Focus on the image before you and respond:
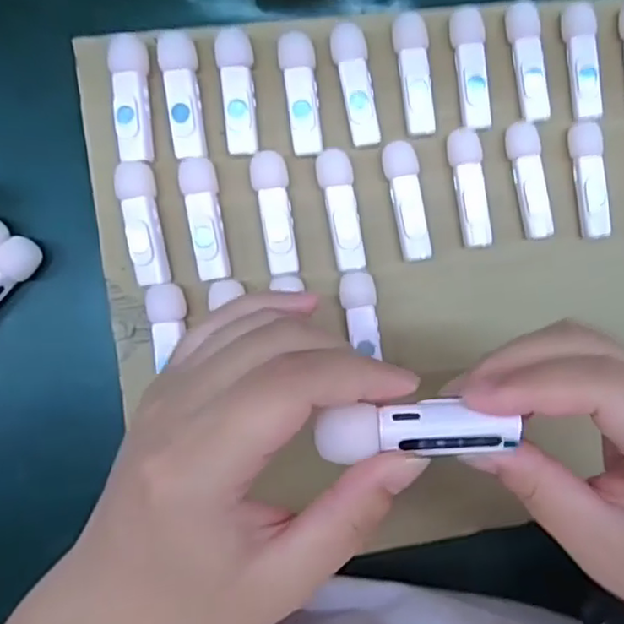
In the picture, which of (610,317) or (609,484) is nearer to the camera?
(609,484)

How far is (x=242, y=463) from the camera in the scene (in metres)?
0.178

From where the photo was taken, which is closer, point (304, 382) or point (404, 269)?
point (304, 382)

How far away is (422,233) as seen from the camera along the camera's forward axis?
0.341 metres

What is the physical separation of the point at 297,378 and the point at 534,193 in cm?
21.3

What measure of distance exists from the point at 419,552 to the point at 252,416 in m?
0.222

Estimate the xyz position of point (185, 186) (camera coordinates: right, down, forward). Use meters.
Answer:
(-0.062, -0.066, 0.349)

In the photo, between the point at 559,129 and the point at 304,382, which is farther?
the point at 559,129

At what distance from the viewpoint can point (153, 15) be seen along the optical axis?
36.5 centimetres

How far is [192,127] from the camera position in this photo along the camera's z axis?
350 mm

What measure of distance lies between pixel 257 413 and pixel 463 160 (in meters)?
0.216

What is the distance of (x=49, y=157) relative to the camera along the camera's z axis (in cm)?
37.0

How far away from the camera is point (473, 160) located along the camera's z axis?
0.338m

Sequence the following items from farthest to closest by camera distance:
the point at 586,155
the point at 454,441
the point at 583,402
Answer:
the point at 586,155 → the point at 454,441 → the point at 583,402

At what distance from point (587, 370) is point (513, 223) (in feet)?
0.621

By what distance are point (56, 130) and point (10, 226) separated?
0.056m

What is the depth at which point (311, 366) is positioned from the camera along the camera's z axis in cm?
19.1

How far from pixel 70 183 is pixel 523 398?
0.921 feet

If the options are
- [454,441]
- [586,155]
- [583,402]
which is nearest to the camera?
[583,402]

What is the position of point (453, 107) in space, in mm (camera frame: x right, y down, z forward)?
(82, -116, 349)

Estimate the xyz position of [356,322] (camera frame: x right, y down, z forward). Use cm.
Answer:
(2.7, 0.6, 34.4)

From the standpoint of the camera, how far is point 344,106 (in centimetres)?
34.6

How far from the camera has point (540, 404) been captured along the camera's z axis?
0.592 feet
